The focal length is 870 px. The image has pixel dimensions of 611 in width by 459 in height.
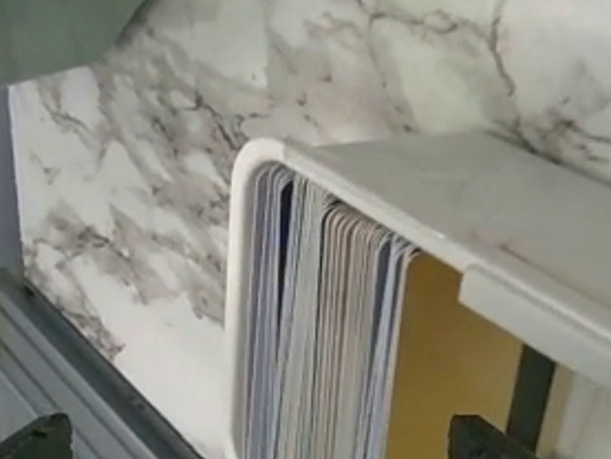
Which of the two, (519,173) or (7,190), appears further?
(7,190)

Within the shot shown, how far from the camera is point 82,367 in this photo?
0.47 meters

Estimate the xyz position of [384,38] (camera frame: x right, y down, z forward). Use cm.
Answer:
(2.1, -4.9, 23.2)

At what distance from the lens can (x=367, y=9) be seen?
0.770 feet

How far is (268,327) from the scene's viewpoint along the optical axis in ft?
0.64

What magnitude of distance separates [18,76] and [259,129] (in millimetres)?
93

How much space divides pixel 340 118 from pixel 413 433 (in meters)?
0.11

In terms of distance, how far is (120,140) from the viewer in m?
0.36

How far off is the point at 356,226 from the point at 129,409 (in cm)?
30.0

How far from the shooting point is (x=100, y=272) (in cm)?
41.3

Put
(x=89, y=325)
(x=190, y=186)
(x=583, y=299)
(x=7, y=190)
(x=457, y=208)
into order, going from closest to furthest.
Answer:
1. (x=583, y=299)
2. (x=457, y=208)
3. (x=190, y=186)
4. (x=89, y=325)
5. (x=7, y=190)

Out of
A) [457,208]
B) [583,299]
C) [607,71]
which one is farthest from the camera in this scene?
[607,71]

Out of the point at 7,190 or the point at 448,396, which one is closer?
the point at 448,396

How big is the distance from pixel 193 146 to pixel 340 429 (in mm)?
162

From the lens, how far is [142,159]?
13.88 inches

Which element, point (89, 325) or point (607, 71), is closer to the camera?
point (607, 71)

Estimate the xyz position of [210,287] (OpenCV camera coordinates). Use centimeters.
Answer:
(-3.7, 2.3, 33.5)

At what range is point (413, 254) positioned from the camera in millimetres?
157

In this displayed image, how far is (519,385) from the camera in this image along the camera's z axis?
0.19 meters

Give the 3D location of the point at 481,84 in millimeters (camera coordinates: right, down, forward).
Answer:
(42, -34, 210)

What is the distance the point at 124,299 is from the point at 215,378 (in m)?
0.07

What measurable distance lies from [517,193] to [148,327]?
0.25 metres

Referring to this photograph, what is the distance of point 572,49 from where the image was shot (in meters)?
0.19
